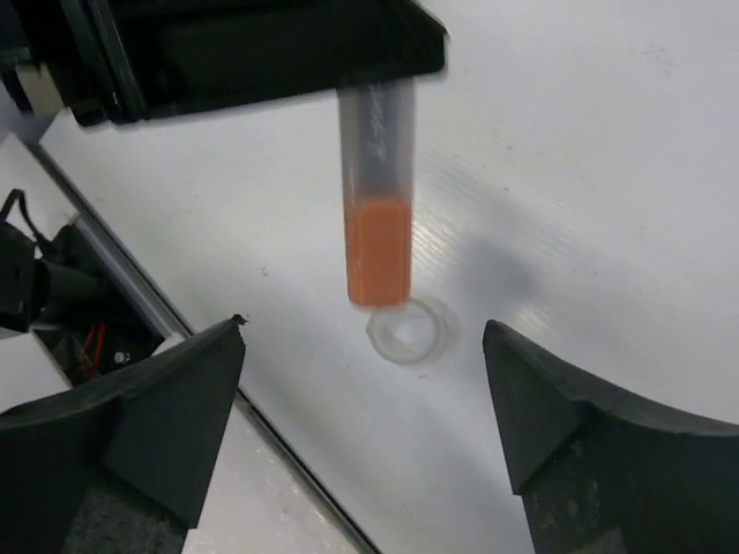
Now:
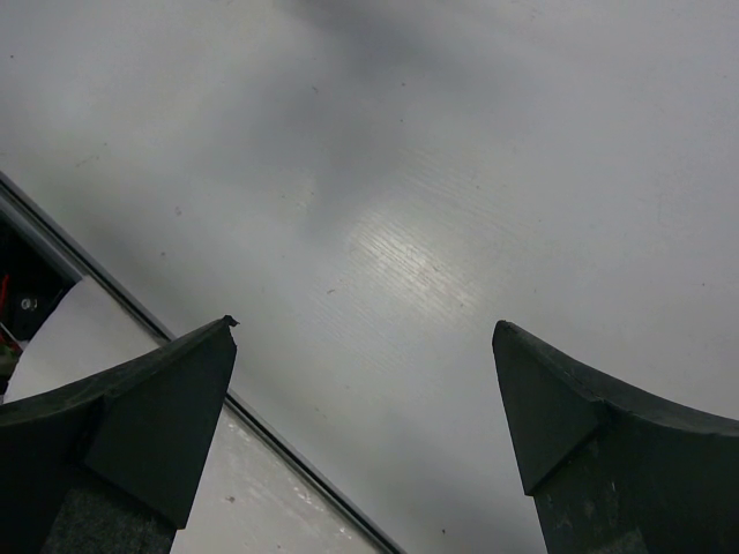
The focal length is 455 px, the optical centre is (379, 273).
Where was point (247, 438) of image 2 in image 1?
[332, 525]
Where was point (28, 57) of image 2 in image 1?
hidden
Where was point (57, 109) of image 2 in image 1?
[154, 160]
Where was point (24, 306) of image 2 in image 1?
[118, 359]
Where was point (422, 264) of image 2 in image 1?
hidden
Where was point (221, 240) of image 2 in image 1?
[308, 308]
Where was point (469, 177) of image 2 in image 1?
[586, 257]
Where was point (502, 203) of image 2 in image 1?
[626, 291]
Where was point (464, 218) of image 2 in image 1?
[579, 306]
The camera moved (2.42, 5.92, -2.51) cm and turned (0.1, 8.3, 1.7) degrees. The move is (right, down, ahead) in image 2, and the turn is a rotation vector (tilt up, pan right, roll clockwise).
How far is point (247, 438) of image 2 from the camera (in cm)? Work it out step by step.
Match in image 1: (332, 525)
Lens distortion: small
Without the rotation = (332, 525) rotated by (-0.1, -8.3, -1.7) degrees = (272, 535)
Parallax in y = 535 - 438 = 97 px
Pixels from centre = 535 - 273 = 262 px
Depth = (focal length * move down - pixels from centre * move ahead) / parallax = (455 * 5.92 - 262 * (-2.51)) / 97 = (2693.6 - (-657.62)) / 97 = 3351.22 / 97 = 34.5 cm
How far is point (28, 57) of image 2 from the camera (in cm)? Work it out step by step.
Match in image 1: hidden, so can't triangulate
Depth by eye: about 48.7 cm
